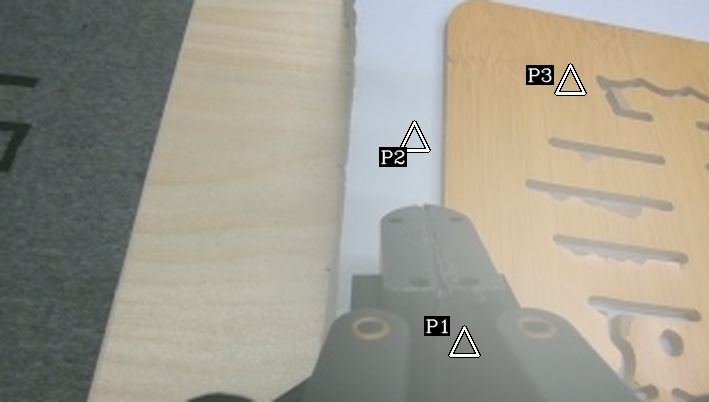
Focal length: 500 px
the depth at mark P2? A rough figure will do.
The camera is 14 cm from mark P2.
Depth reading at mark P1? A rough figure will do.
It's roughly 8 cm from the lens.
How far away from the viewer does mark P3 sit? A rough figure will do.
About 15 cm.
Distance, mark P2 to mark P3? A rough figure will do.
roughly 6 cm
